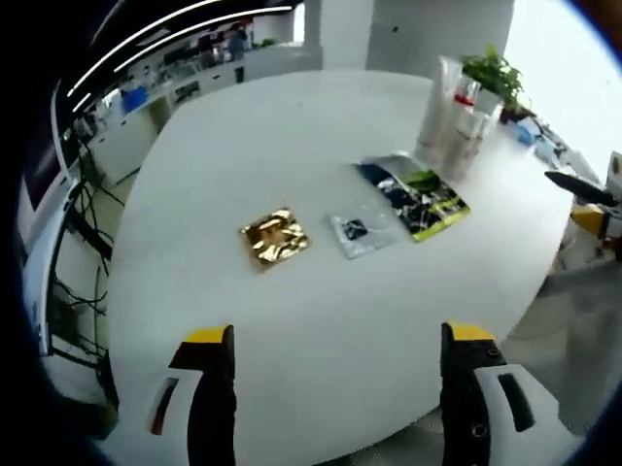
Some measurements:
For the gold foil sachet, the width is 6 cm.
